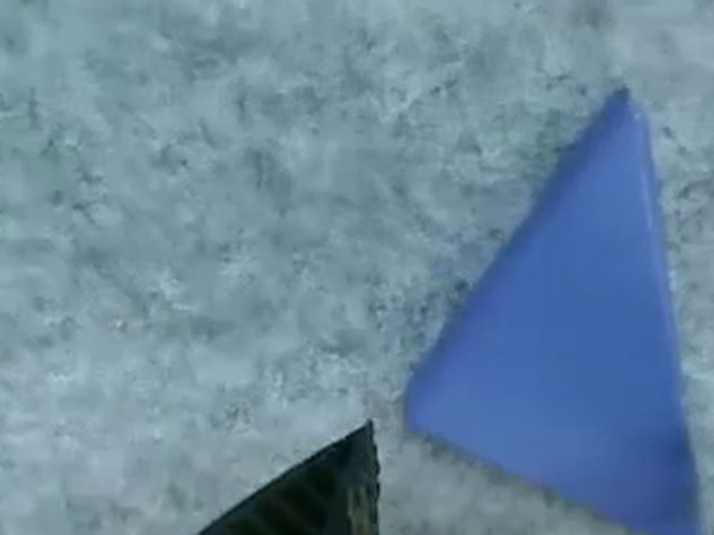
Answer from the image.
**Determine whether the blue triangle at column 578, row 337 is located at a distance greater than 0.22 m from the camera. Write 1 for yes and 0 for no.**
0

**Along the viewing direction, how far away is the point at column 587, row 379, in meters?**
0.118 m

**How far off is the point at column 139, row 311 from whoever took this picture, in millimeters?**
125 mm

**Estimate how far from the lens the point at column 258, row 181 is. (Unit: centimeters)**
11.6 cm

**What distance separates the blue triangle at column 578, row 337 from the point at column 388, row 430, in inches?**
1.2 in

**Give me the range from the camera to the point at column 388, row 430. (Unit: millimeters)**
133 mm

